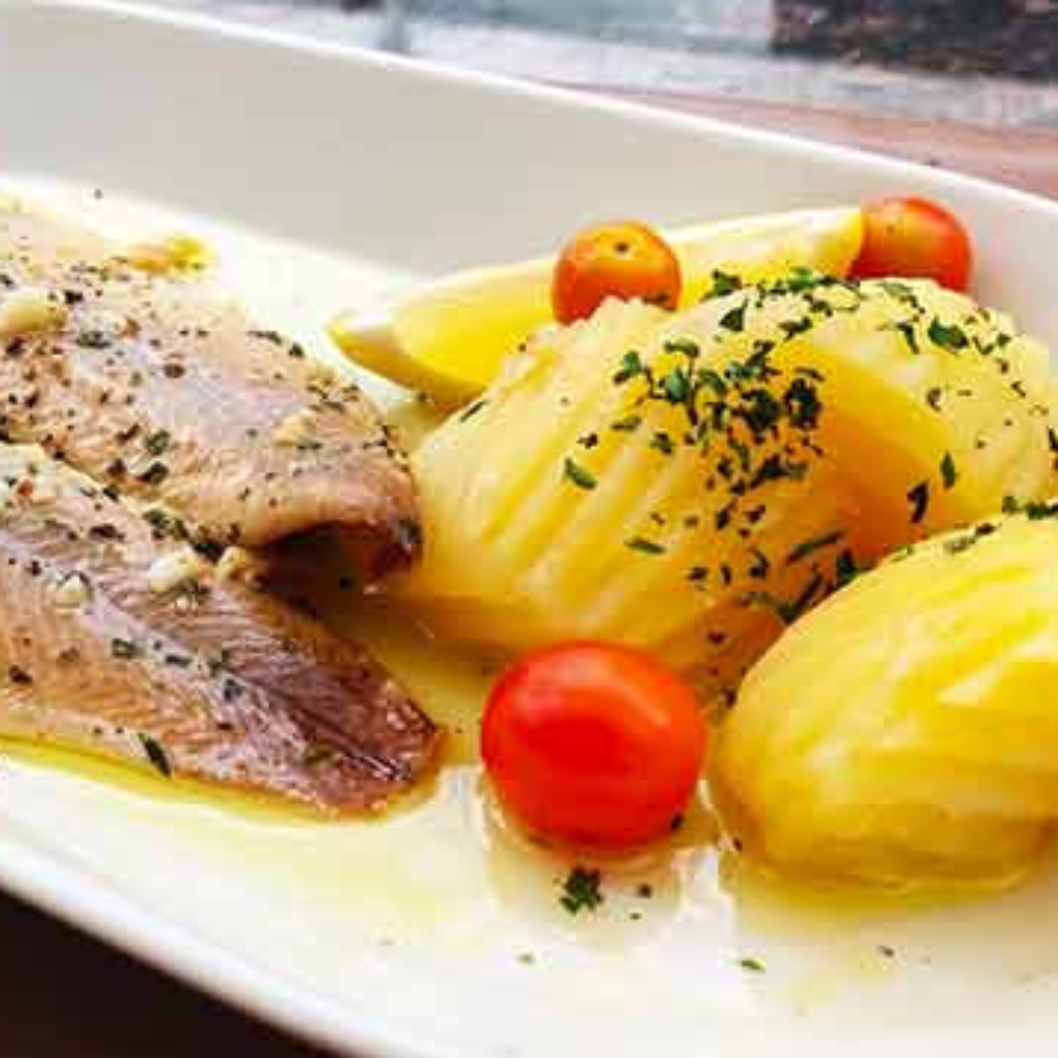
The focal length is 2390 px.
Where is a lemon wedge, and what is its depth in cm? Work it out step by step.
Position in the image: (518, 297)
Edge pixels: (347, 350), (861, 220)
Apparent span = √((861 − 347)² + (350 − 220)²) = 530 px
Real span ≈ 7.3 cm
Depth = focal length × real span / apparent span = 2390 × 7.3 / 530 = 32.9 cm
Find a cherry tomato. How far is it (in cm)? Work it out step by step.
Position in the image: (592, 743)
Edge pixels: (486, 704), (695, 781)
Apparent span = √((695 − 486)² + (781 − 704)²) = 223 px
Real span ≈ 2.4 cm
Depth = focal length × real span / apparent span = 2390 × 2.4 / 223 = 25.7 cm
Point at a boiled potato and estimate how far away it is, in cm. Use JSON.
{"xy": [1041, 693], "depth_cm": 23.6}
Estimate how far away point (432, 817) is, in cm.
27.1
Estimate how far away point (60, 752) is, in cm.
27.7
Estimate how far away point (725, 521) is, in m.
0.275
